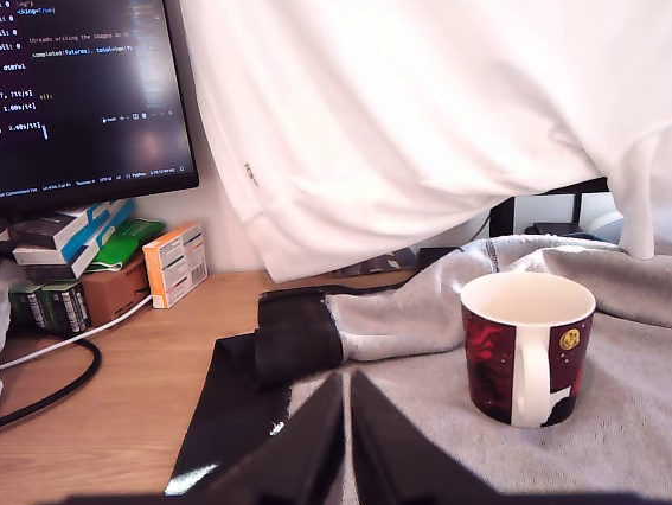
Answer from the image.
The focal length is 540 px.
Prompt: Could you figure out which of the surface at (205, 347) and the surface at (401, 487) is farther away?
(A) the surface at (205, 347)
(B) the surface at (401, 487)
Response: A

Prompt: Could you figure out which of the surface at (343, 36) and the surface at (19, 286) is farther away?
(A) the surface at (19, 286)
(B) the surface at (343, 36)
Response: A

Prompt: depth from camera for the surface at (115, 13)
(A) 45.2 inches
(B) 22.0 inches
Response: B

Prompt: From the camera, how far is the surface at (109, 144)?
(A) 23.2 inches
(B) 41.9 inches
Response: A

